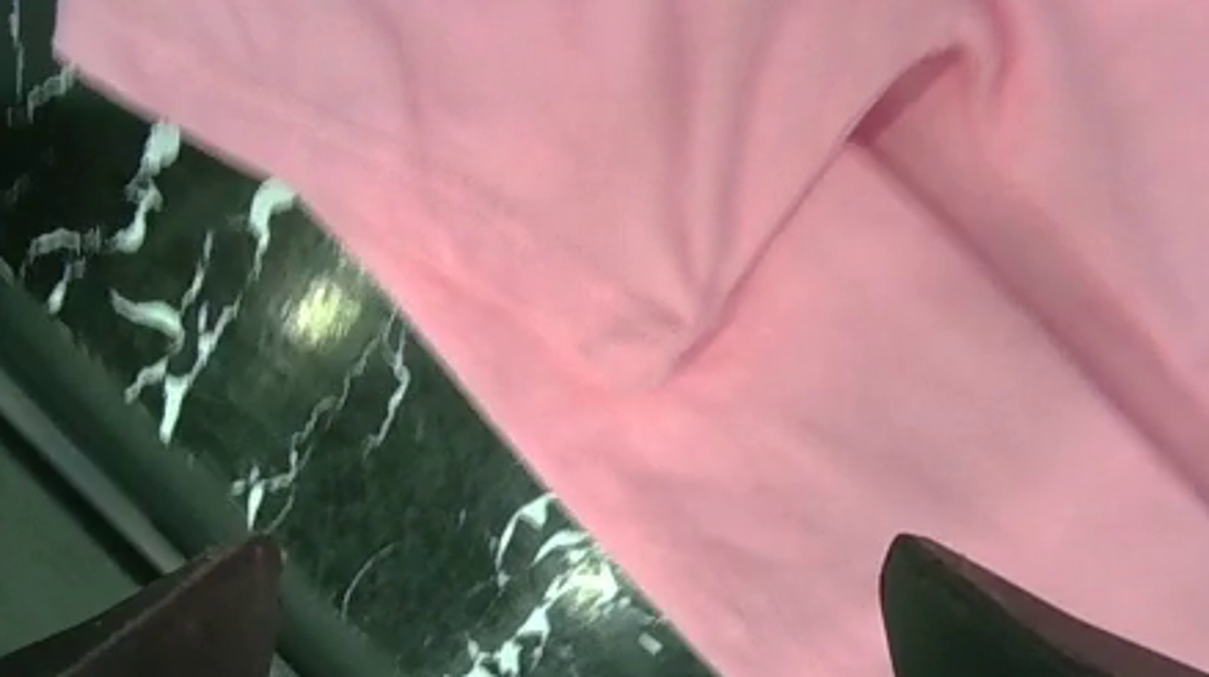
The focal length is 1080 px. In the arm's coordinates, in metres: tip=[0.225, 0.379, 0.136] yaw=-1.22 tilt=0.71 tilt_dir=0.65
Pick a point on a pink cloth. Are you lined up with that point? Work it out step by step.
Pink cloth: pixel (863, 147)
Spot straight below the gripper: (701, 410)
Gap right in the image ~ 0.036 m
Gap up in the image ~ 0.059 m
Image right, in the arm's axes = (cos(yaw), sin(yaw)) = (cos(-1.22), sin(-1.22)) = (0.344, -0.939)
Image up, in the arm's axes = (-sin(yaw), cos(yaw)) = (0.939, 0.344)
Move = gap right * image right + gap up * image up = 0.036 * (0.344, -0.939) + 0.059 * (0.939, 0.344) = (0.068, -0.014) m
Goal = tip + move = (0.225, 0.379) + (0.068, -0.014) = (0.293, 0.365) m
Length of the move = sqrt(0.068**2 + (-0.014)**2) = 0.069 m
Lined up (within 0.02 m)? 0.069 >= 0.02, so no
